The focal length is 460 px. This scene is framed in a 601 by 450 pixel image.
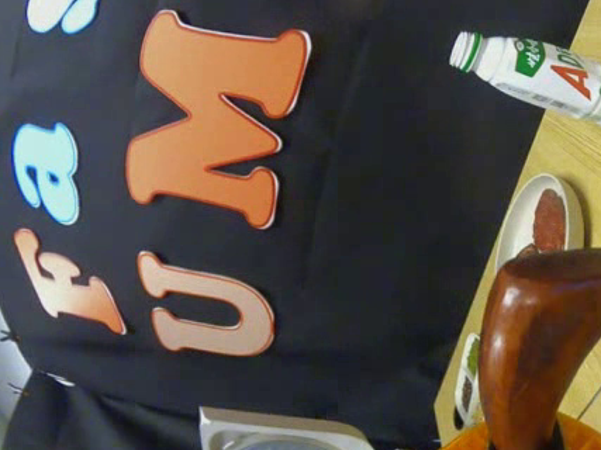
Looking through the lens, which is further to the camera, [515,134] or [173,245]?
[173,245]

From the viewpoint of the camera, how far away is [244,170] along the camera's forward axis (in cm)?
79.1

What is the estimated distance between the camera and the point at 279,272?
0.889 m

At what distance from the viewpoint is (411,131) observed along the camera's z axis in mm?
704

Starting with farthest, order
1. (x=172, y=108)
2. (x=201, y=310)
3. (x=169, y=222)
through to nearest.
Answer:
(x=201, y=310), (x=169, y=222), (x=172, y=108)

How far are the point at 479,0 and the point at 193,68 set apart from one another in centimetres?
47.7

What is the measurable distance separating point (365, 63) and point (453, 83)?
147 millimetres

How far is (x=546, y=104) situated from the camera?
0.345 meters

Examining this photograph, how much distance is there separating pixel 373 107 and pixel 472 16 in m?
0.226

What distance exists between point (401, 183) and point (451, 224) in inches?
5.06

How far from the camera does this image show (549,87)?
32.3 centimetres

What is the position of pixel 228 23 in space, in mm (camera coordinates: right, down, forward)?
(-152, -352, 670)

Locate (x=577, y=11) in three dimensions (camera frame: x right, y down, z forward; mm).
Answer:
(399, -399, 544)

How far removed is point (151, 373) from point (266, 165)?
757 millimetres

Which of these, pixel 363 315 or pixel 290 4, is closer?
pixel 290 4

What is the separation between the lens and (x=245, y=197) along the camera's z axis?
0.815 metres

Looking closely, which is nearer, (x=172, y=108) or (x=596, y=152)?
(x=596, y=152)

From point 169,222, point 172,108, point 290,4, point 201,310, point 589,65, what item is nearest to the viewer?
point 589,65

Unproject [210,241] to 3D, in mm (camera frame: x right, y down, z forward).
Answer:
(-181, 34, 877)

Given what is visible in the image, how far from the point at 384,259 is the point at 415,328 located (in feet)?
0.687

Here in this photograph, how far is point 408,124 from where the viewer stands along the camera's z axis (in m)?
0.699

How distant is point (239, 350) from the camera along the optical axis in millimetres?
1052

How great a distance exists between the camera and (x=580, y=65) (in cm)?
31.2
